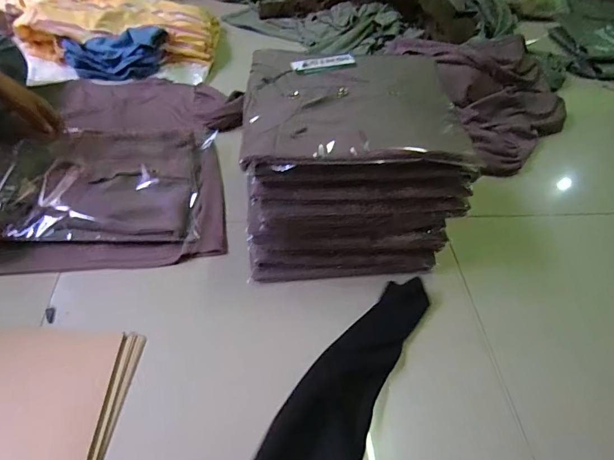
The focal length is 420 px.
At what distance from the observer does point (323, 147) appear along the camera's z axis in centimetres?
47.7

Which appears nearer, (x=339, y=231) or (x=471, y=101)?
(x=339, y=231)

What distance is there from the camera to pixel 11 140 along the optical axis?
754 millimetres

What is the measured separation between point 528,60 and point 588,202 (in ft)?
1.254

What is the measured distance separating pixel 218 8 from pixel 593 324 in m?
1.235

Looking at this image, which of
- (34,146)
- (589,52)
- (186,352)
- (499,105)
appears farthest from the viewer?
(589,52)

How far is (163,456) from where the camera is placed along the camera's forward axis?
0.461 m

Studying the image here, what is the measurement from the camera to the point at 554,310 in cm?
70.8

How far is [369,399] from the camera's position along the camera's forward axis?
0.491 metres

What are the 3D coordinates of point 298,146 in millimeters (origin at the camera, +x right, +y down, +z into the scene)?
(-10, -95, 478)

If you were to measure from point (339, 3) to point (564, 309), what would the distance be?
955 millimetres

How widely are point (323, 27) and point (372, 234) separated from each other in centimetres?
79.0

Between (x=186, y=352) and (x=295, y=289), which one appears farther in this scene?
(x=295, y=289)

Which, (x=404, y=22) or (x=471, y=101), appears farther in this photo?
(x=404, y=22)

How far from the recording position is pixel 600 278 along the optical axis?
2.224 feet

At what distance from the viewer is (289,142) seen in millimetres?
480

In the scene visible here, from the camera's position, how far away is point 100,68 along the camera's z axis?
0.926 metres

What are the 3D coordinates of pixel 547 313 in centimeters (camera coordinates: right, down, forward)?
(41.3, 14.4, 71.2)

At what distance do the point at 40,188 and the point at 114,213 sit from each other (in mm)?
153

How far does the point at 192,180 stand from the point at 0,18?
3.119 feet

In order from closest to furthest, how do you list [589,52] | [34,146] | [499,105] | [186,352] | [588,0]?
1. [186,352]
2. [34,146]
3. [499,105]
4. [589,52]
5. [588,0]

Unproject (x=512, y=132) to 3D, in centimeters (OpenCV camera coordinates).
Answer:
(42.2, -20.1, 85.9)

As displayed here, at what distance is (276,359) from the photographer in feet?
1.815
